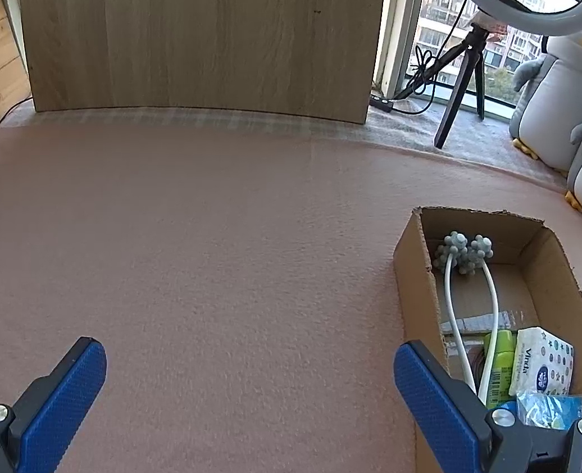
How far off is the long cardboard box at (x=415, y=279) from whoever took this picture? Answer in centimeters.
about 24.9 centimetres
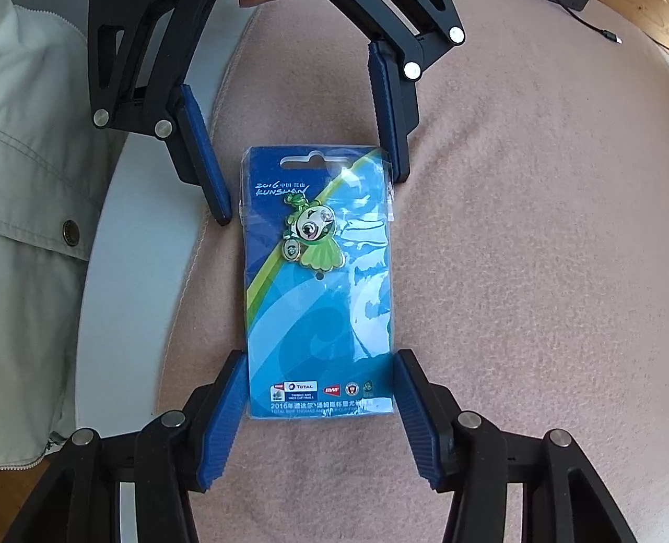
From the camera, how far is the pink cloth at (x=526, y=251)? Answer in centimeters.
about 11.9 centimetres
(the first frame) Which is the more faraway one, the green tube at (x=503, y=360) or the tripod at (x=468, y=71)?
the tripod
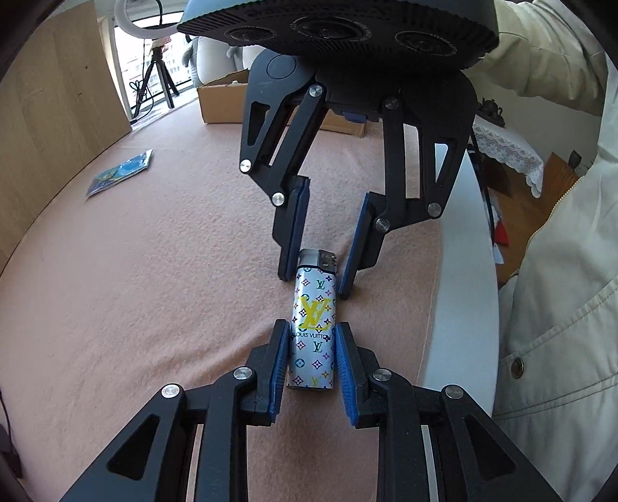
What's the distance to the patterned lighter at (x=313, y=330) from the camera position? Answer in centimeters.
about 11.5 centimetres
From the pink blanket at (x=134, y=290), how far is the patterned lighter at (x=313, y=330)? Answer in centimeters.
about 13.7 centimetres
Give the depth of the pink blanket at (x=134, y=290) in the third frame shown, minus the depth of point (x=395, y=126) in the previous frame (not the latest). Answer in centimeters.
4.1 centimetres
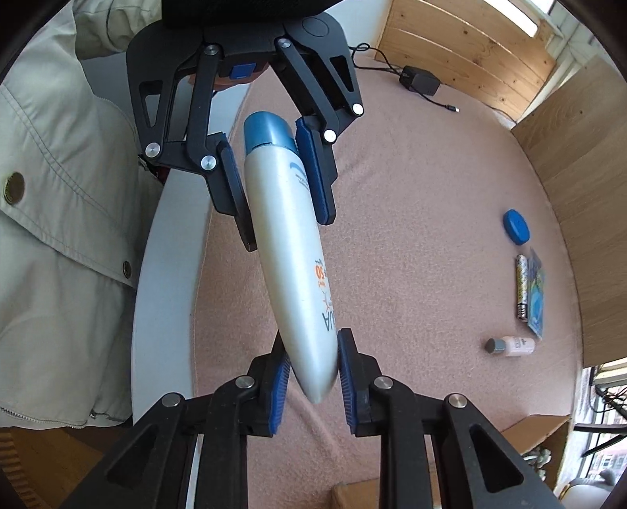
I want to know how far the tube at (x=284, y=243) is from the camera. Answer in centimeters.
about 8.7 centimetres
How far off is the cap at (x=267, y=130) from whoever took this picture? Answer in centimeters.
about 9.1 centimetres
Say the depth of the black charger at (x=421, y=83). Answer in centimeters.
about 32.5 centimetres
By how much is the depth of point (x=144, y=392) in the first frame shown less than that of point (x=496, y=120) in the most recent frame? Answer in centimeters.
19.3 centimetres
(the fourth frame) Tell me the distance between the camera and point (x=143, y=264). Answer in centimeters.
about 16.3 centimetres
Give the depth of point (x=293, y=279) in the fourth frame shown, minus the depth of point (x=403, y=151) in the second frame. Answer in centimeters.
-2.5 centimetres
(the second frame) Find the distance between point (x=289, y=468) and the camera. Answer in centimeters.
about 10.4 centimetres
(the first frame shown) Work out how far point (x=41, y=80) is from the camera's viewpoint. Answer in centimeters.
about 36.2 centimetres
